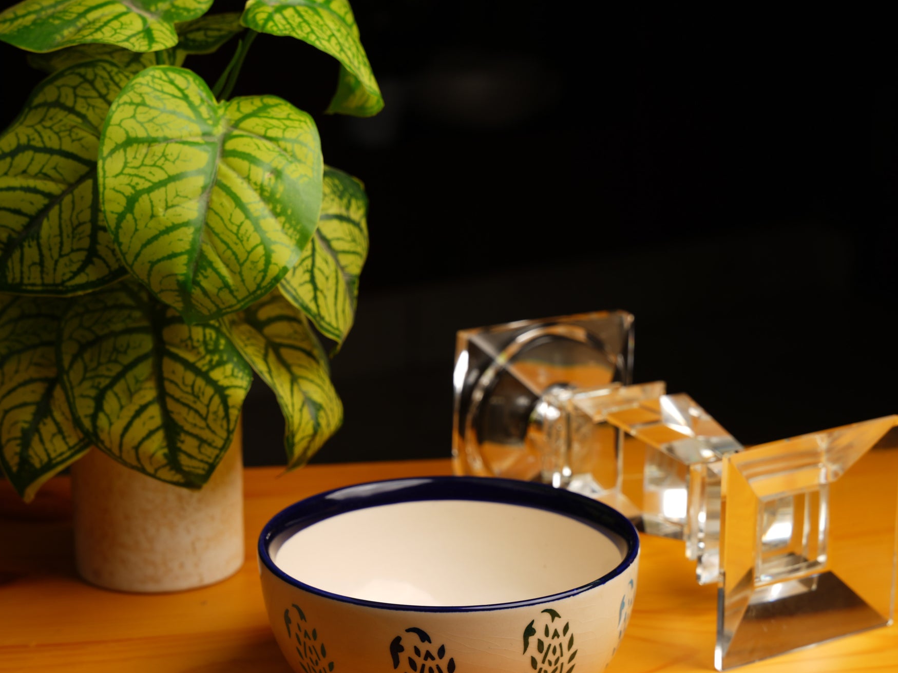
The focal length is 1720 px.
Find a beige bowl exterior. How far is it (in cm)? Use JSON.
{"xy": [450, 655], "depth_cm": 61.6}
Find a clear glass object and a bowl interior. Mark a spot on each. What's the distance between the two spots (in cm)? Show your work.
Clear glass object: pixel (689, 479), depth ≈ 76.8 cm
Bowl interior: pixel (448, 553), depth ≈ 73.3 cm
Gap in the image plane ≈ 11.2 cm
Depth gap = 76.8 - 73.3 = 3.5 cm
Total distance = √(gap in the image plane² + depth gap²) = √(11.2² + 3.5²) = 11.7 cm
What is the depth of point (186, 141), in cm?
65.8
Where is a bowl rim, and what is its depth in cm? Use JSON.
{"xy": [443, 494], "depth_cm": 74.1}
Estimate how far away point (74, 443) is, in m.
0.735
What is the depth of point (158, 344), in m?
0.727
